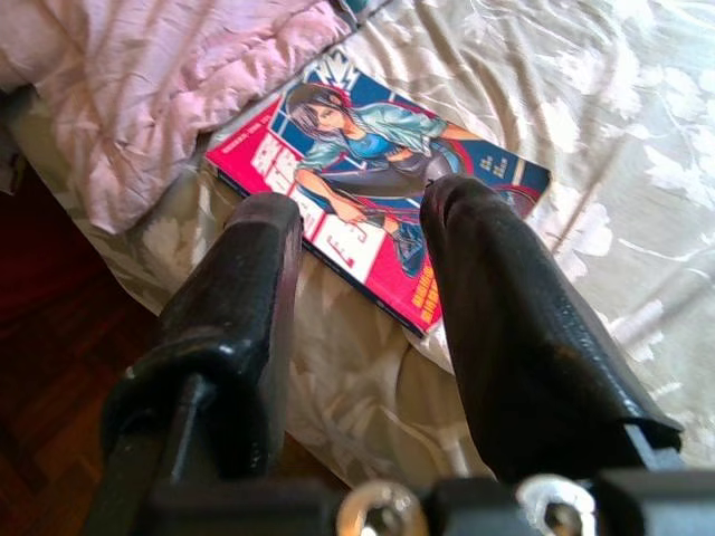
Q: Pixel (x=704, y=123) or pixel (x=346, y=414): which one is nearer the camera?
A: pixel (x=346, y=414)
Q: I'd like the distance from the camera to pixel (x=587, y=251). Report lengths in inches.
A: 12.1 inches
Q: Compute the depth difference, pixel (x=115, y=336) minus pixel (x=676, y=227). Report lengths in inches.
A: 17.6 inches
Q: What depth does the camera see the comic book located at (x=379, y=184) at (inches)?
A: 12.7 inches
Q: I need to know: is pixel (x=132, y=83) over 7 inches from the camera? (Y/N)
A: Y
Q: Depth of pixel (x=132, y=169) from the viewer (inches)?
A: 12.9 inches
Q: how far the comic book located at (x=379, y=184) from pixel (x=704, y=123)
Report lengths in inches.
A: 11.3 inches
